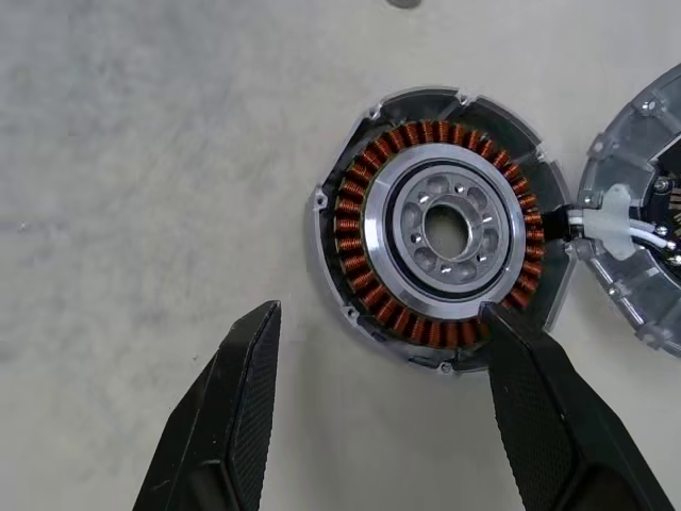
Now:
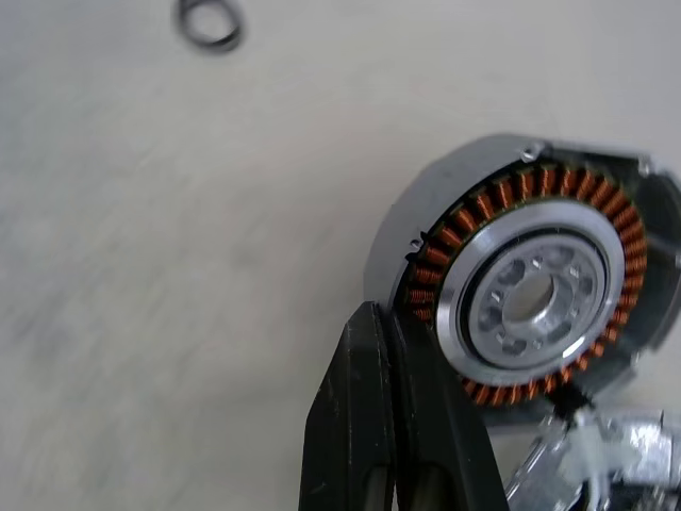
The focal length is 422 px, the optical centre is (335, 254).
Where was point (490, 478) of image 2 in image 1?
on the gripper
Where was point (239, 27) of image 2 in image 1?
out of view
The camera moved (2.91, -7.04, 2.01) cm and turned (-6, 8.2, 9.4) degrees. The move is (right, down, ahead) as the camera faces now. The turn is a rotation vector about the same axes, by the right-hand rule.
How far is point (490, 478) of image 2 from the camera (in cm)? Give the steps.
Match in image 1: it moves with the camera, so can't triangulate
Estimated depth ≈ 5.8 cm
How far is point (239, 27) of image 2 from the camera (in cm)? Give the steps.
Match in image 1: out of view, so can't triangulate
Estimated depth ≈ 13.6 cm
